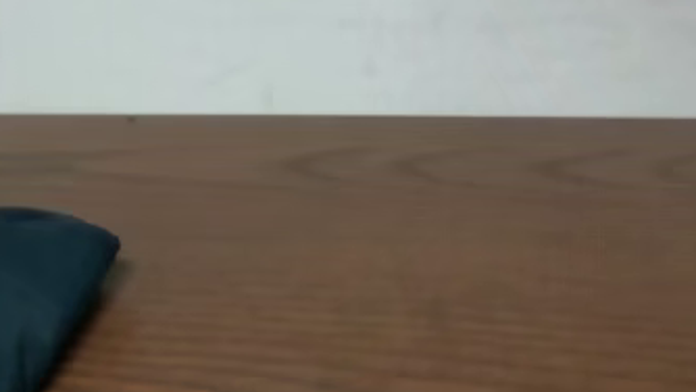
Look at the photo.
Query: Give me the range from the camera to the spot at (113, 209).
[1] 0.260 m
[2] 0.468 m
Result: 2
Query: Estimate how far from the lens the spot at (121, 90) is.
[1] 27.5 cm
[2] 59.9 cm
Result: 2
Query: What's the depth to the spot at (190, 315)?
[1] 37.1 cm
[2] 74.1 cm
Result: 1
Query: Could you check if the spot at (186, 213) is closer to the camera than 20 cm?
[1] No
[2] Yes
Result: 1
